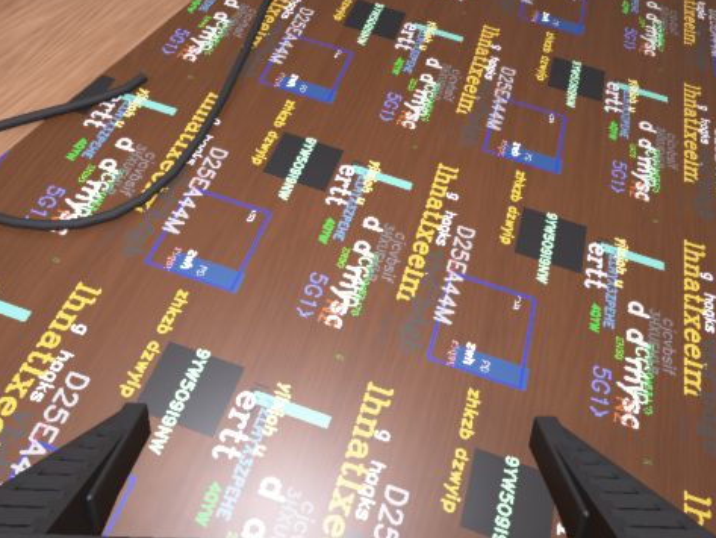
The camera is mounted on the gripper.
the surface at (407, 311) left/right from fingers	right by 3.2 cm
jaw tips to the surface at (94, 126) forward along the gripper's pointing direction	24.1 cm
the surface at (94, 126) lateral offset from jaws	left by 15.2 cm
the surface at (94, 126) vertical misalignment, end effector frame	up by 3.6 cm
the surface at (407, 311) approach depth from the gripper tips	16.0 cm
